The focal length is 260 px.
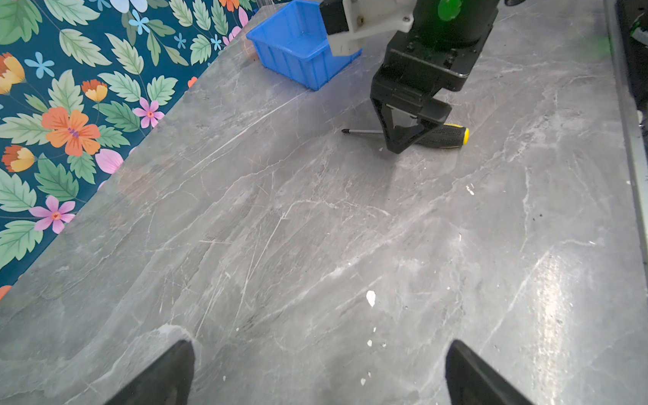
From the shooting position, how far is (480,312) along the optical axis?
0.21 metres

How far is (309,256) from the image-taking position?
279mm

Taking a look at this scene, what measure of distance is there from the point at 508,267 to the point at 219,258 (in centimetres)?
30.2

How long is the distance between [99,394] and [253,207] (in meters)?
0.24

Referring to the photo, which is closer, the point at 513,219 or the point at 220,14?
the point at 513,219

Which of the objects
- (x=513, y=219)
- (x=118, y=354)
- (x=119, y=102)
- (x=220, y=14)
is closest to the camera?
(x=513, y=219)

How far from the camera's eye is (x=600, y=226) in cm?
21.9

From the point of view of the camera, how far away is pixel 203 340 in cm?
26.1

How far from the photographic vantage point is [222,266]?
30.4 cm

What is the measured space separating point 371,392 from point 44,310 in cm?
44.7

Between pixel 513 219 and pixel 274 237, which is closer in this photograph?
pixel 513 219

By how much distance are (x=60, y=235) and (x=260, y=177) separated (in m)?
0.37

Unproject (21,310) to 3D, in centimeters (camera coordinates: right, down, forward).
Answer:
(-43.0, 14.4, 36.0)

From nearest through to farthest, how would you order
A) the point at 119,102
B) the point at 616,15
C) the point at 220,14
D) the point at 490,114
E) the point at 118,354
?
the point at 118,354 < the point at 490,114 < the point at 616,15 < the point at 119,102 < the point at 220,14

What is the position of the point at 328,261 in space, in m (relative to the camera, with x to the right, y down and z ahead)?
(0.004, 0.058, 0.270)

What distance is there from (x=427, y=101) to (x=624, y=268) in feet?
0.64

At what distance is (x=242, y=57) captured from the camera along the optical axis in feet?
2.04

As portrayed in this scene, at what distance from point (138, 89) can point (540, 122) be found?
2.230ft

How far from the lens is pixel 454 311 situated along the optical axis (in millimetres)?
214

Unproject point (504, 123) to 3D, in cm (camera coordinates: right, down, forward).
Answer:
(21.4, -8.8, 30.5)

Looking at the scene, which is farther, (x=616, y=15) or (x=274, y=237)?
(x=616, y=15)

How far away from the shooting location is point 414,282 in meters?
0.23

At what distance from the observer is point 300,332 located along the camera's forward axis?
0.783 feet
